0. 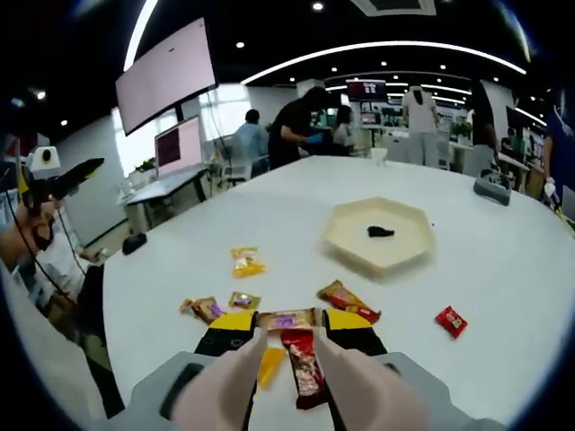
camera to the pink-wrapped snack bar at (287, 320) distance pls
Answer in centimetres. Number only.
20
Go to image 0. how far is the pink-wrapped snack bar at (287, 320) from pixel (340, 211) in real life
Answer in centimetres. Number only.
26
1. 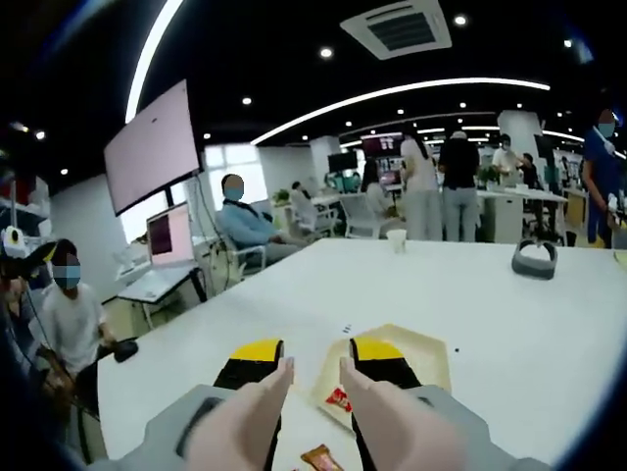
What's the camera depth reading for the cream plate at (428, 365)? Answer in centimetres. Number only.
25
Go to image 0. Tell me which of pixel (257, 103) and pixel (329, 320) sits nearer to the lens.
pixel (329, 320)
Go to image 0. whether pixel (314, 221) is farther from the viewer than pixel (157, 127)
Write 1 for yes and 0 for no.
0
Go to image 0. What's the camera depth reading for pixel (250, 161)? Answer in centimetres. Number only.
195
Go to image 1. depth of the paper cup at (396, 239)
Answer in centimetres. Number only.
72
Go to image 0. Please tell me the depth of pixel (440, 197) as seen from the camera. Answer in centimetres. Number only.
43
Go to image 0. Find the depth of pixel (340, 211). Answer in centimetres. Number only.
39
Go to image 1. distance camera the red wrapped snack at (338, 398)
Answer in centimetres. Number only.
23
